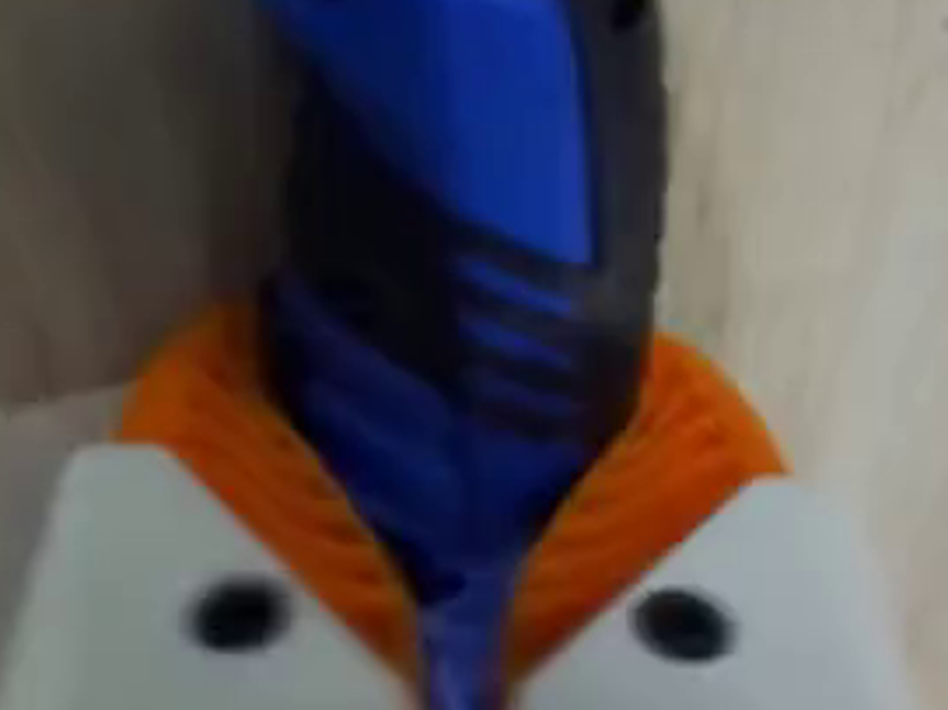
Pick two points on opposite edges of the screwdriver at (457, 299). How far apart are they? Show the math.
Physical size ≈ 5.1 cm
Endpoints: (263, 311), (654, 288)
Size in the image = √((654 - 263)² + (311 - 288)²) = 392 px
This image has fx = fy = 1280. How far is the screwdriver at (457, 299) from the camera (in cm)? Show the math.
Distance = focal length · physical size / size in the image = 1280 · 5.1 / 392 = 16.7 cm
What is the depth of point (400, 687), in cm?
13.3
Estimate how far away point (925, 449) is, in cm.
26.7
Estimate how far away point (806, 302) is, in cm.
22.6
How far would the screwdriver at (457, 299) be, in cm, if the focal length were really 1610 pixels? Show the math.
Distance = focal length · physical size / size in the image = 1610 · 5.1 / 392 = 20.9 cm
